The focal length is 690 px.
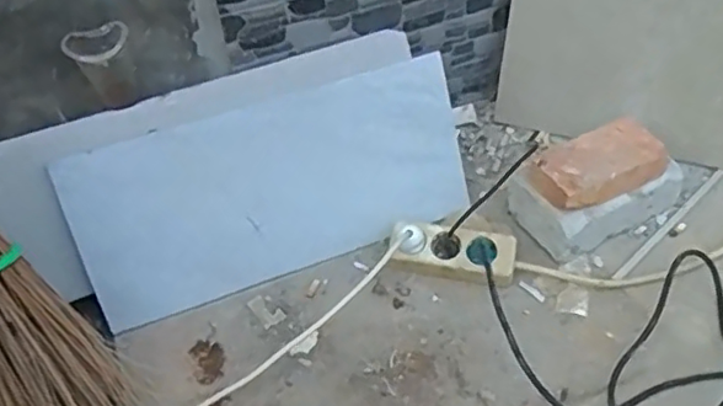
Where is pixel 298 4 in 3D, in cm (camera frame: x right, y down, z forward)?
(-8.0, -25.0, 86.8)

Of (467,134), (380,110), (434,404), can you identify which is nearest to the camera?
(434,404)

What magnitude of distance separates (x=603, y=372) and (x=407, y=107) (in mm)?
397

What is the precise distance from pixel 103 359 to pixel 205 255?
0.186 meters

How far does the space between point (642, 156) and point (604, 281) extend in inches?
6.32

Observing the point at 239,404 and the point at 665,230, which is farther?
the point at 665,230

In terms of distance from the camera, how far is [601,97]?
38.86 inches

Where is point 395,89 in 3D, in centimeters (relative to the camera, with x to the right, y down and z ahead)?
(4.3, -14.5, 87.6)

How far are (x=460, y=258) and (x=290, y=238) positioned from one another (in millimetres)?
219

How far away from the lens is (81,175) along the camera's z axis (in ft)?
2.578

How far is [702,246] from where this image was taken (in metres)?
0.893

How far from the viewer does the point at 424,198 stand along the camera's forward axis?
3.021 feet

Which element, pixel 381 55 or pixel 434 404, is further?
pixel 381 55

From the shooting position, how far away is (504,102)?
1060 mm

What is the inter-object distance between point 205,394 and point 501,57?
64.6 cm

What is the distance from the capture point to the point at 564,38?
976 mm

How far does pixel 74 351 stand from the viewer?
707mm

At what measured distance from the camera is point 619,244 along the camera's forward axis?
0.899m

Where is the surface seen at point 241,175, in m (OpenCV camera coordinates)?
(-0.147, -0.034, 0.843)

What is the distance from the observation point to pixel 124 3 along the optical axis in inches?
31.61

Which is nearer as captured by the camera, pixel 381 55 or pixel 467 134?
pixel 381 55

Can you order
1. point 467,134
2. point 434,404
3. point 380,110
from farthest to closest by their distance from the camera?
point 467,134, point 380,110, point 434,404

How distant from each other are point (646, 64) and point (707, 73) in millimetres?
77
